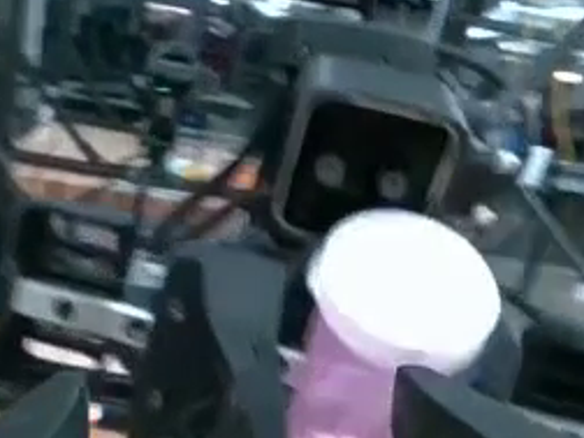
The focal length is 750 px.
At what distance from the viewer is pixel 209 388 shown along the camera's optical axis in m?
0.159

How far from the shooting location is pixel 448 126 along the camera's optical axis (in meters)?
0.206

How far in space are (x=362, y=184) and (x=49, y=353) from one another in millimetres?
101

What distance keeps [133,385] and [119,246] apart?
0.128 ft

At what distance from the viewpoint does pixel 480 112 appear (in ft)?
0.742

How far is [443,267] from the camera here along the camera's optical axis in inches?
4.64

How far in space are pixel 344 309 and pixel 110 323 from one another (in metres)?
0.106

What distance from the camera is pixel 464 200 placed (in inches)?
8.69

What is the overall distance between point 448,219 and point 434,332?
0.112 meters

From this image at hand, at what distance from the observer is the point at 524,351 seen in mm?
205

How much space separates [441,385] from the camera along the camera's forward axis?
0.329ft

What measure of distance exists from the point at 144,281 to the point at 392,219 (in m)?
0.100

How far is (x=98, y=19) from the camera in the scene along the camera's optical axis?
3.749m

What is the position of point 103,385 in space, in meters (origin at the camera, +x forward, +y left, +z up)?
(0.209, 0.054, -0.048)

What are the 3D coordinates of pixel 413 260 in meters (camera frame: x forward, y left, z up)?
(0.118, -0.018, -0.006)

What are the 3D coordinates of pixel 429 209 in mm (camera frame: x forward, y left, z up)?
(215, -37, 2)

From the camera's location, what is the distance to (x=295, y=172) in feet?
0.697
